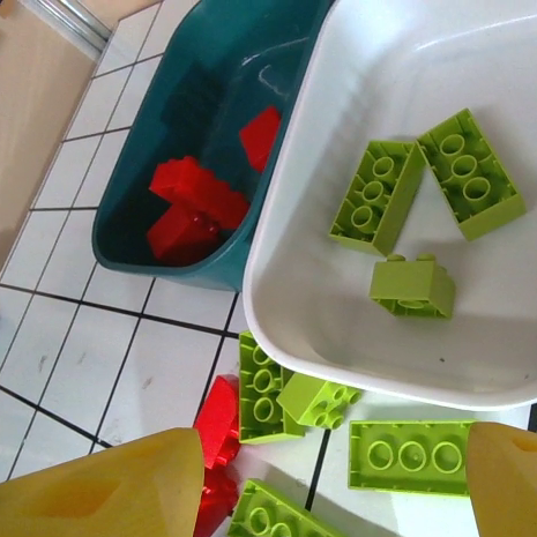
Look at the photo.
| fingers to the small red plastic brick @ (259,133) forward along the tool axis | 26.0 cm |
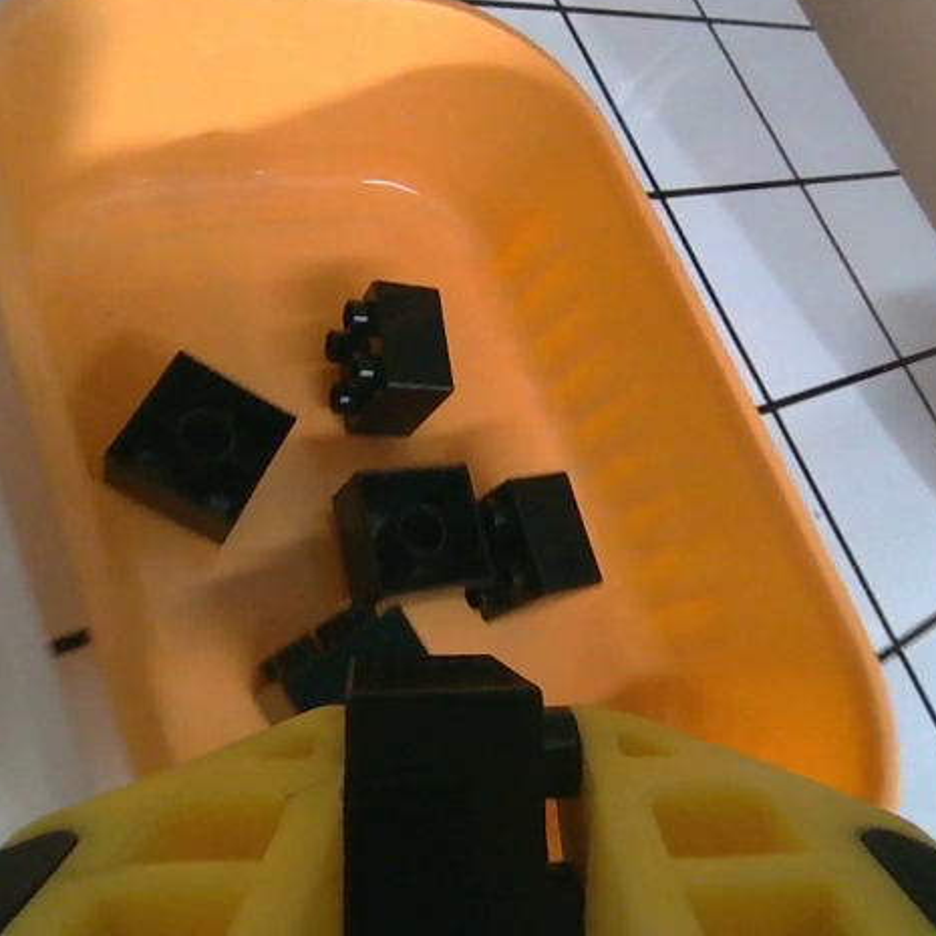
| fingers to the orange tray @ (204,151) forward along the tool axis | 16.8 cm |
